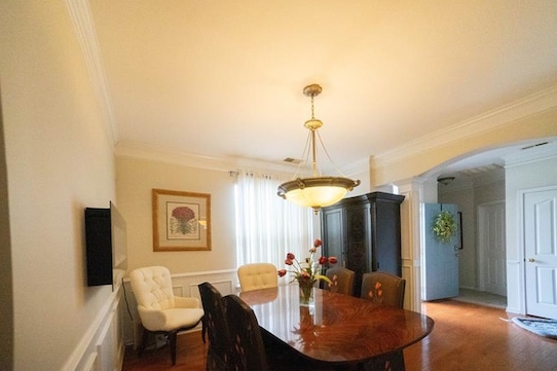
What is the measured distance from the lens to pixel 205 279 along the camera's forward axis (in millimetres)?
3723

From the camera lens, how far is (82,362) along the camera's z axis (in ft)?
4.06

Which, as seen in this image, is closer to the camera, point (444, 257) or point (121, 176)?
point (121, 176)

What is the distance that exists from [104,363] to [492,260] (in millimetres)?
7010

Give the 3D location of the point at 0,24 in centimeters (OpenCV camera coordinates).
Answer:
(-73, -42, 71)

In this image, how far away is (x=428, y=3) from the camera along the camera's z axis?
4.49ft

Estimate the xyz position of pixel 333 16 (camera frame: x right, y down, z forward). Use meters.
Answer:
(0.31, -0.94, 1.45)

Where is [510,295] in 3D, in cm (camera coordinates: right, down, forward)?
(387, 184, 412)

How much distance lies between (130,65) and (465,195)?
7099 millimetres

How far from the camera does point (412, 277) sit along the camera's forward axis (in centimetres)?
353

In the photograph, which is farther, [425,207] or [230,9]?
[425,207]

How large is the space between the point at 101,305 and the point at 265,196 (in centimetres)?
279

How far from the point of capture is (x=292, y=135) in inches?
124

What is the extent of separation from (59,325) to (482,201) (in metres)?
7.31

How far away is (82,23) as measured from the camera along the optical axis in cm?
143

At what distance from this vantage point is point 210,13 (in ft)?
4.72

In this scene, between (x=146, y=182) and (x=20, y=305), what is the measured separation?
306 centimetres

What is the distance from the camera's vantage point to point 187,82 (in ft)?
6.83

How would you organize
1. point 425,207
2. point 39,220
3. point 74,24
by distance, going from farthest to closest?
point 425,207, point 74,24, point 39,220

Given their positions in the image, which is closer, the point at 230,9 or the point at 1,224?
the point at 1,224

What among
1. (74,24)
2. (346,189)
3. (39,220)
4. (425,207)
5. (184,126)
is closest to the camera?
(39,220)

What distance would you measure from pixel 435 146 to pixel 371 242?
1458mm

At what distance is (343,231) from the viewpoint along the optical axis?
13.0 feet
